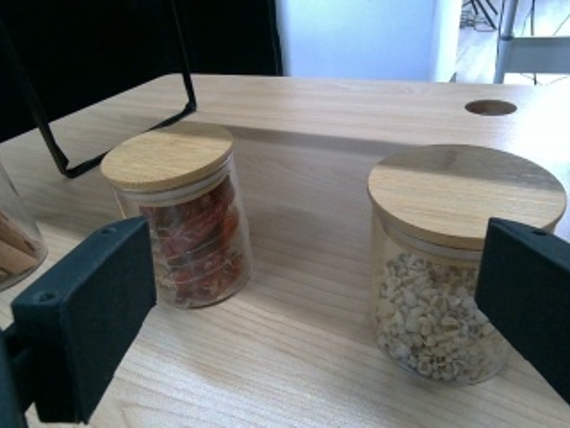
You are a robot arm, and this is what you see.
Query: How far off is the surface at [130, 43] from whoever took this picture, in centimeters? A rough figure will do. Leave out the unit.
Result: 144
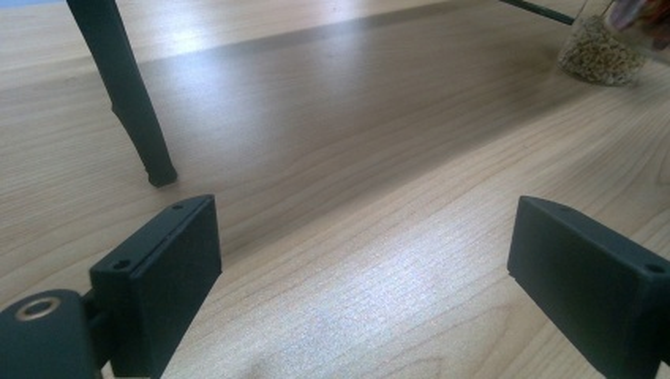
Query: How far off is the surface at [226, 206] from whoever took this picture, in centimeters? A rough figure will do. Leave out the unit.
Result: 17
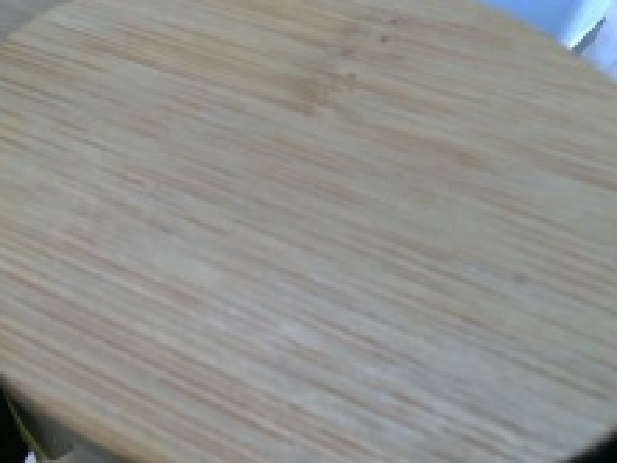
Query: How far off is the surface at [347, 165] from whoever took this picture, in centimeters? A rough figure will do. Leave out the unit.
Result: 5
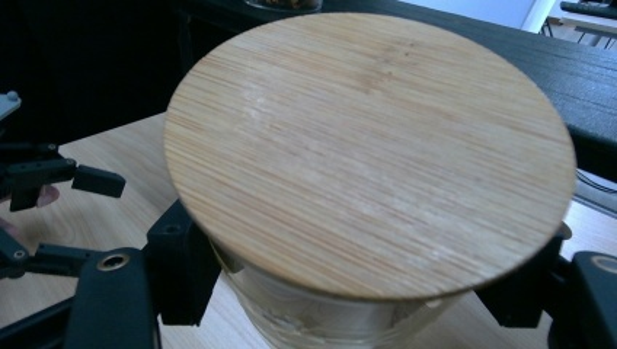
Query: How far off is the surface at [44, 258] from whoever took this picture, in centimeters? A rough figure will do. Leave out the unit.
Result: 21
